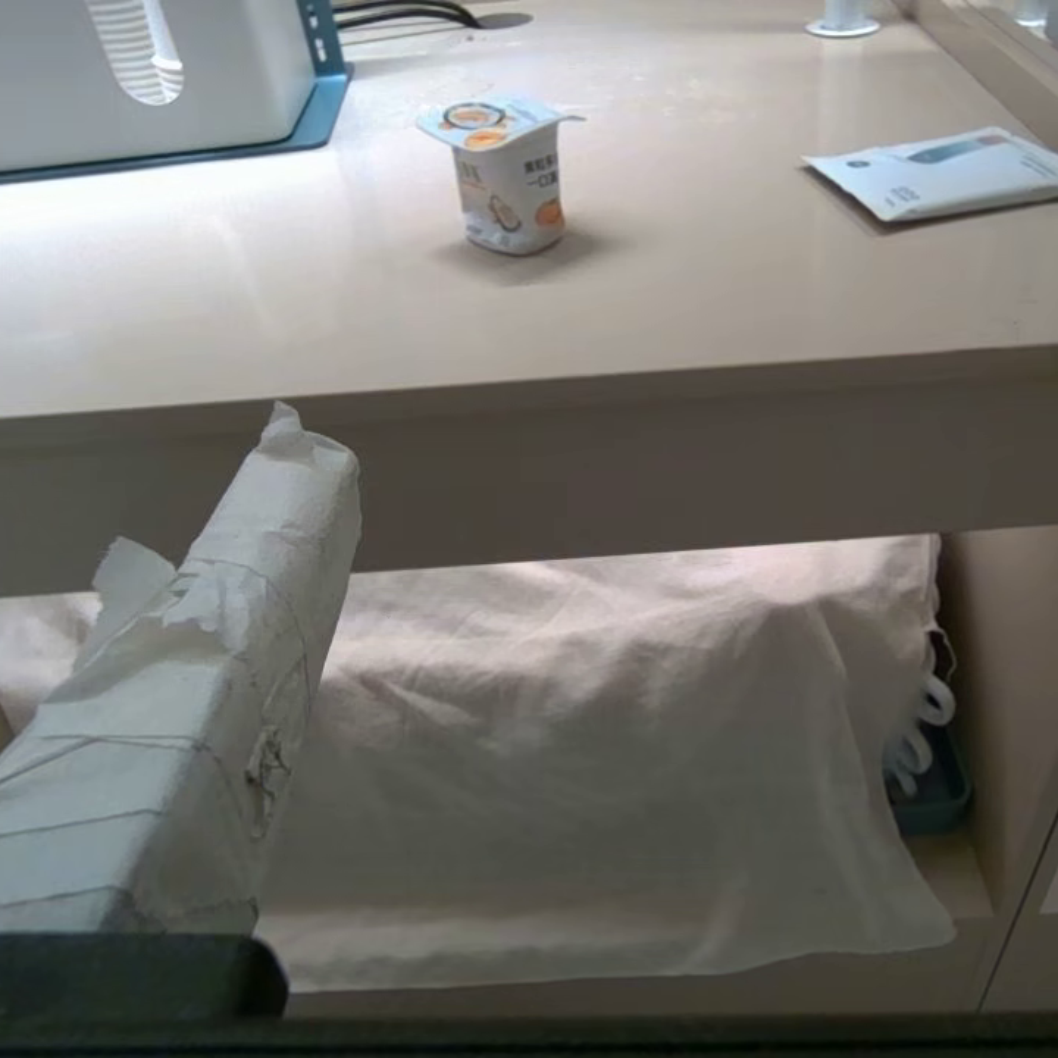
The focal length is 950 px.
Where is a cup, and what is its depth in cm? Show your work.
Location: (503, 174)
Opposite edges: (490, 97), (492, 251)
Size in the image = √((492 - 490)² + (251 - 97)²) = 154 px
Actual size ≈ 7.2 cm
Distance from the camera = focal length · actual size / size in the image = 950 · 7.2 / 154 = 44.4 cm
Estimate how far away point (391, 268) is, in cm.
46.1
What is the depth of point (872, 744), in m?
0.70
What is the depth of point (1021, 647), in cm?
61.4
